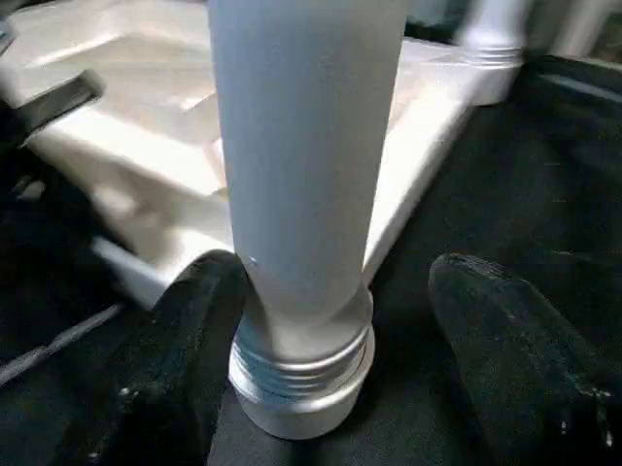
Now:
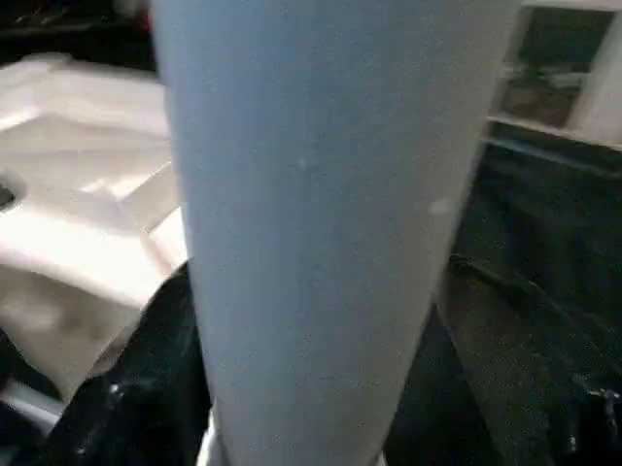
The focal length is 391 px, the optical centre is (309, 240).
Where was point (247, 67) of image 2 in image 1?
out of view
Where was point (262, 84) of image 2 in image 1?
out of view
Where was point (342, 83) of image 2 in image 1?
out of view
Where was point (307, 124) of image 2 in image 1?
out of view
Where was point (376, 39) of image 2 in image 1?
out of view
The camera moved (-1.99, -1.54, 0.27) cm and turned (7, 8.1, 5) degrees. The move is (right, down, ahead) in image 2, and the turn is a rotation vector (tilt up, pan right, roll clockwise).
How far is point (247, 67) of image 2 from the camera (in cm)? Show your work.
Same point in image 1: out of view, so can't triangulate
Depth by eye ≈ 4.3 cm
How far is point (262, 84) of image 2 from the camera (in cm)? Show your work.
Same point in image 1: out of view, so can't triangulate
Depth by eye ≈ 4.4 cm
